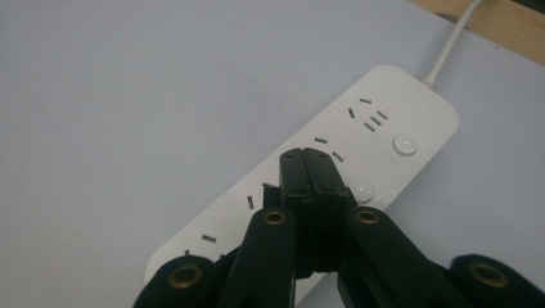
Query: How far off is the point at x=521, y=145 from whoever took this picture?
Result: 7.9 inches
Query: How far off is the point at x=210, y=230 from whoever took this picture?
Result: 5.7 inches
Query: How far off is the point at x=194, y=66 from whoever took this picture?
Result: 9.0 inches
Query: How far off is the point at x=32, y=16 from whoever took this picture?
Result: 9.9 inches
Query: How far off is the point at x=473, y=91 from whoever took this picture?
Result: 8.6 inches
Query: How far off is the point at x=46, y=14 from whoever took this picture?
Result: 10.0 inches
